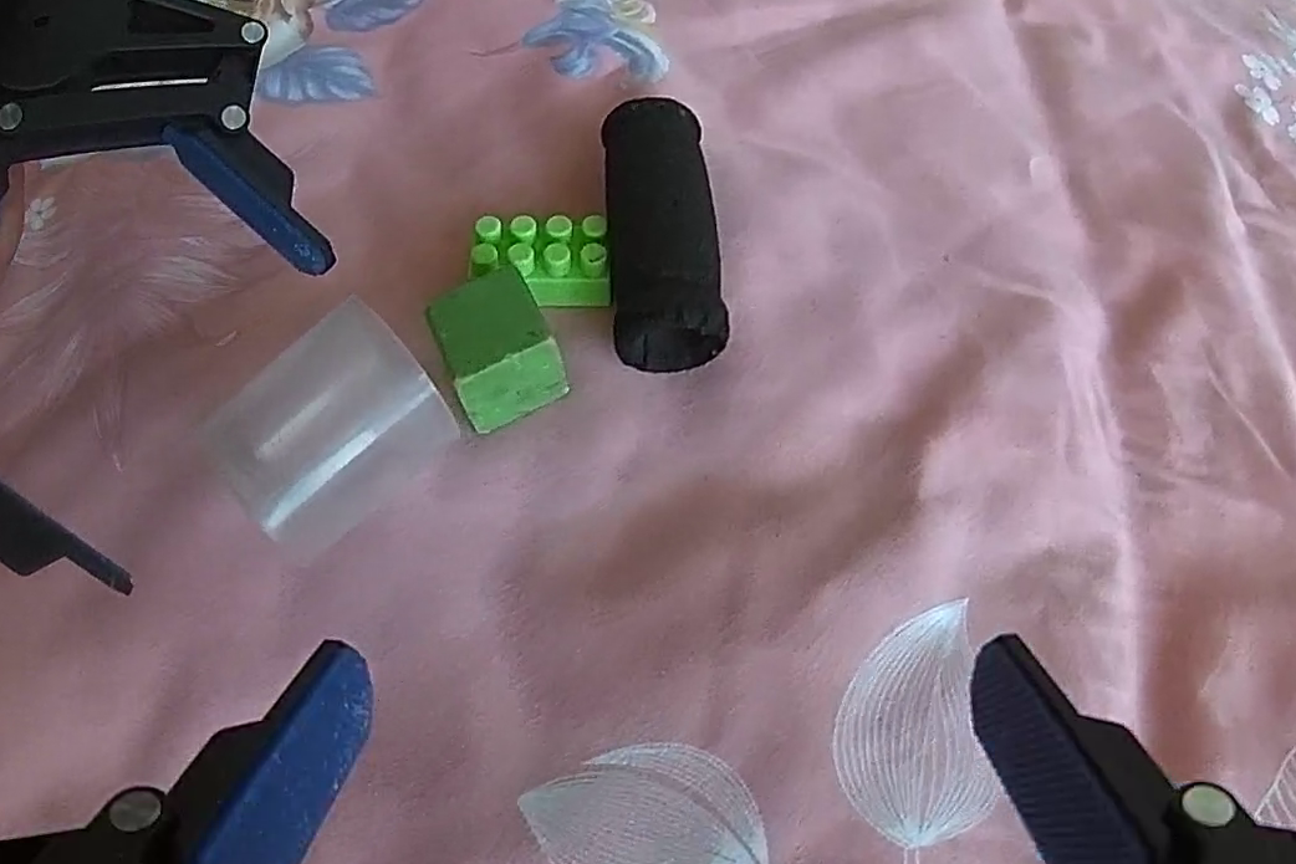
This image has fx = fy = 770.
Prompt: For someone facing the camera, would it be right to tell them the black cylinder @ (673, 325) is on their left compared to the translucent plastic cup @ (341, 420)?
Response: yes

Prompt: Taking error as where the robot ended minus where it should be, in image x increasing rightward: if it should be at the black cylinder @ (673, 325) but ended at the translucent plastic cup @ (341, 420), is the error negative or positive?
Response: negative

